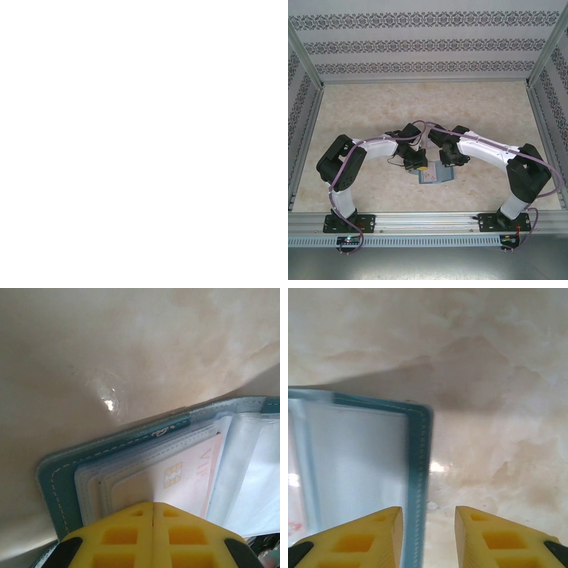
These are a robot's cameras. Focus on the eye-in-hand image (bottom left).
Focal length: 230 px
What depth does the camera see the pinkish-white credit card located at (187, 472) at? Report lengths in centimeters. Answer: Approximately 9.7 centimeters
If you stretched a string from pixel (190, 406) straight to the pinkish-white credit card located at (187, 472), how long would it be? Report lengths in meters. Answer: Approximately 0.028 meters
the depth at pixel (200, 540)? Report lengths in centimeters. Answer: Approximately 7.0 centimeters
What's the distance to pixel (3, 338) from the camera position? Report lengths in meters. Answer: Approximately 0.049 meters
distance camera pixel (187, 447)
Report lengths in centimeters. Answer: Approximately 8.9 centimeters
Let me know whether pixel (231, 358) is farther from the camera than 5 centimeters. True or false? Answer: True
